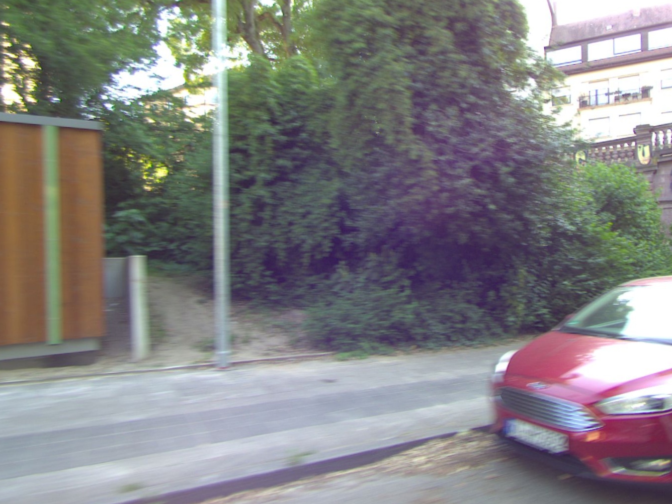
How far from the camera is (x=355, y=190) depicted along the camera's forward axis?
8.99 meters

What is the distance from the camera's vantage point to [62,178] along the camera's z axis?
661 centimetres

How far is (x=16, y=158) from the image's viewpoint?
253 inches

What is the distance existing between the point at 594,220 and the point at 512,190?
14.0 feet

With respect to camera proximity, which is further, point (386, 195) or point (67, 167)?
point (386, 195)

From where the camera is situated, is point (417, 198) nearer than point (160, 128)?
Yes

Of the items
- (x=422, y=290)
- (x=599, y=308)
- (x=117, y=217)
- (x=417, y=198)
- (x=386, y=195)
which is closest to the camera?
(x=599, y=308)

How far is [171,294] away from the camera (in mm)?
9320

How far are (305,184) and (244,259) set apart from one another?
1.79 meters

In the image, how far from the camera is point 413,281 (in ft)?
32.7

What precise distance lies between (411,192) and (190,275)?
16.7 ft

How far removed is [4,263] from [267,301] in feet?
13.8

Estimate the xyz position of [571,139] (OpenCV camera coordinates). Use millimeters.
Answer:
(4131, -1899, 8238)

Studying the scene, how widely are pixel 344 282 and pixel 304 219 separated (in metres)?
1.43

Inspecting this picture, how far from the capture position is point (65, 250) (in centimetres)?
663

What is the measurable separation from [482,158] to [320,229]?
3.19 m

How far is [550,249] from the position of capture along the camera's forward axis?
36.9ft

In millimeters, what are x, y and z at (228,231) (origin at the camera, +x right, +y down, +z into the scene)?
(-1989, -373, 9416)

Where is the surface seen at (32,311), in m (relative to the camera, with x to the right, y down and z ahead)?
(-3.76, 0.72, 6.48)

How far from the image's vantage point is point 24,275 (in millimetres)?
6429

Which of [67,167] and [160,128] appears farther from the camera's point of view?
[160,128]

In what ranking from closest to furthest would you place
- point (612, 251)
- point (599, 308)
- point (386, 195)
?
1. point (599, 308)
2. point (386, 195)
3. point (612, 251)

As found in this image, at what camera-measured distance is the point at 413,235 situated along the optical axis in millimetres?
8323
